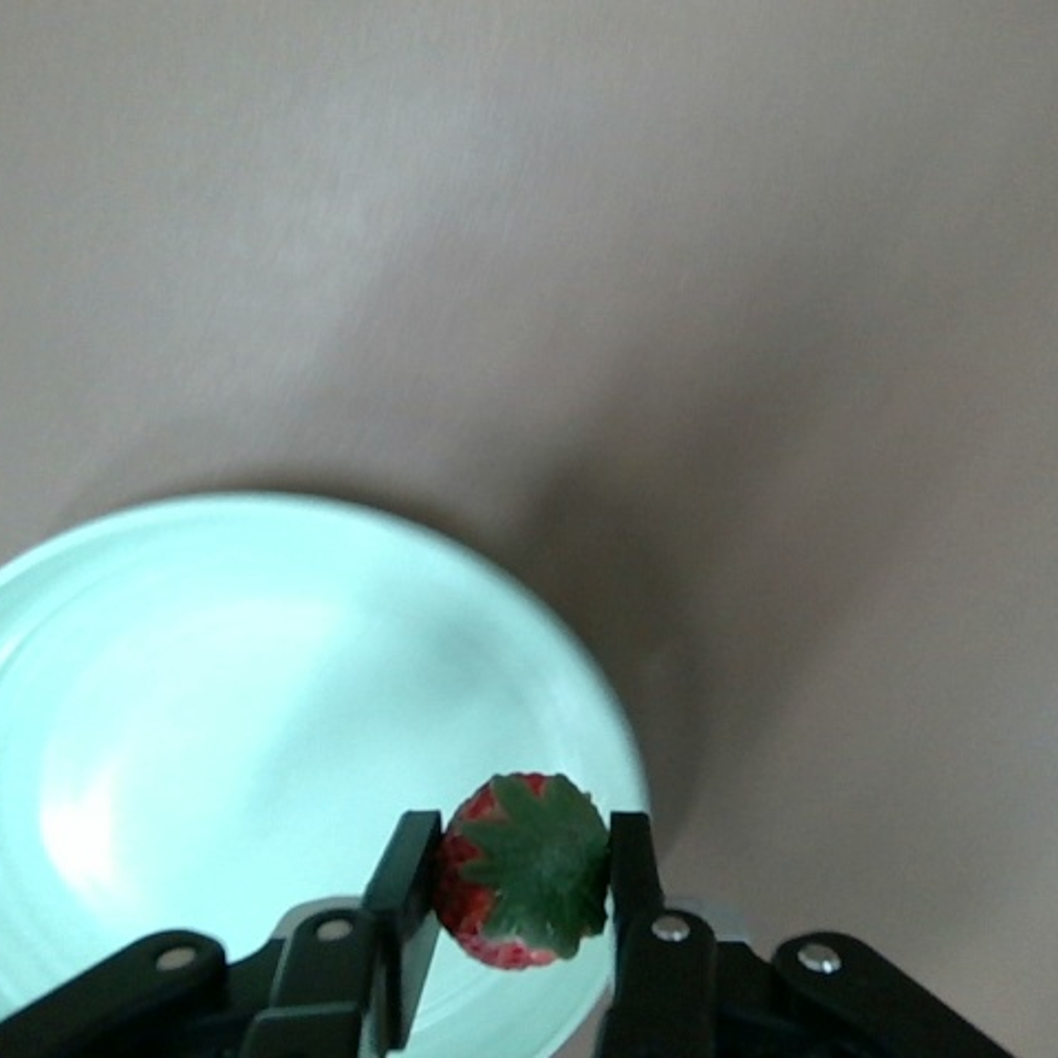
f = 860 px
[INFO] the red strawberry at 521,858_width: 1.1 in.
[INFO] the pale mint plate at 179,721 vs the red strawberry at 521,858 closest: The red strawberry.
